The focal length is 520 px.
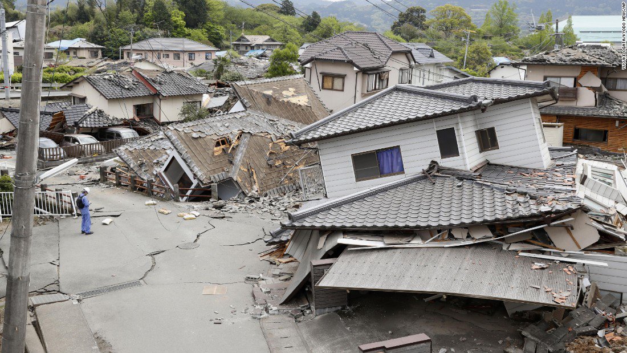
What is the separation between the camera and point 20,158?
782cm

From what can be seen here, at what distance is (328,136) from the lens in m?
14.0

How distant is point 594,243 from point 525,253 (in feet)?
6.13

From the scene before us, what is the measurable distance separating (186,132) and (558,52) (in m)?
24.7

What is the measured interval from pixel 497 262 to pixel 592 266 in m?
2.38

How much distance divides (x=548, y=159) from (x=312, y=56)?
2632 cm

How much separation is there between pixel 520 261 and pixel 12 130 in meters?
35.1

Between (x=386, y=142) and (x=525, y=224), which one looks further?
(x=386, y=142)

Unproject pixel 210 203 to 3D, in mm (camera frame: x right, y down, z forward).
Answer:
(-4178, 1082, 21031)

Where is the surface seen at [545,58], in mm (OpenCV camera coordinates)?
(14111, -7186, 31719)

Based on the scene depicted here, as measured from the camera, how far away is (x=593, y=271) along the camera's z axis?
10.9 metres

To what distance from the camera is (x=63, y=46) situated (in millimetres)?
74812

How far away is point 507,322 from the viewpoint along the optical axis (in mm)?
10258

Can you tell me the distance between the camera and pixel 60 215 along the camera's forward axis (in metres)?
18.4

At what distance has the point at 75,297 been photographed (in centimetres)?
1225

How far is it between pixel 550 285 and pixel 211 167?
15.7 metres

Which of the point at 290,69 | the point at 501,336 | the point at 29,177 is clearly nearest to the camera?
the point at 29,177

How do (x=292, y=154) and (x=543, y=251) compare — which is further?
(x=292, y=154)

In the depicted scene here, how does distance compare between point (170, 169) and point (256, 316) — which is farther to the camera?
point (170, 169)

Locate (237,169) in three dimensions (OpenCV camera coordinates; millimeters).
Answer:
(-3233, -293, 22297)

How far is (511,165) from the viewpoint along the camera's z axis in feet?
48.2

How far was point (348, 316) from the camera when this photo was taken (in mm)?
10906

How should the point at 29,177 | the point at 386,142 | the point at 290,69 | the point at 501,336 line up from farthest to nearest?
the point at 290,69, the point at 386,142, the point at 501,336, the point at 29,177
